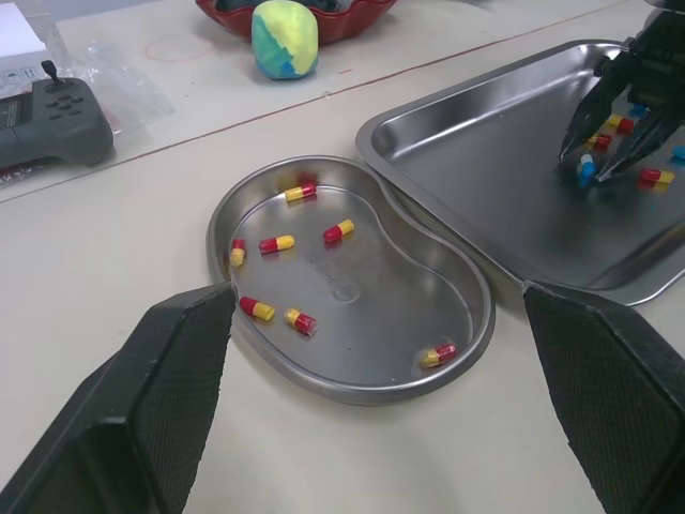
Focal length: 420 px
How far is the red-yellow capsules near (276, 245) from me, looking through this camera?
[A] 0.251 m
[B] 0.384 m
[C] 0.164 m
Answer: [A] 0.251 m
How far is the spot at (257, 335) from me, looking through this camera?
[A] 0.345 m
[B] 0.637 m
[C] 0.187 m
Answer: [C] 0.187 m
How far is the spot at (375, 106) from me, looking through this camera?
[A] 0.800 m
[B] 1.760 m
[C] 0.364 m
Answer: [C] 0.364 m
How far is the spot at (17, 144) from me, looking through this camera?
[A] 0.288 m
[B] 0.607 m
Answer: [A] 0.288 m
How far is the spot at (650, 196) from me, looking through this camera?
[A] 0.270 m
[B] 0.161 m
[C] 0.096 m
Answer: [A] 0.270 m
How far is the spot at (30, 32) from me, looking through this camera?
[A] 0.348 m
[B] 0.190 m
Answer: [A] 0.348 m
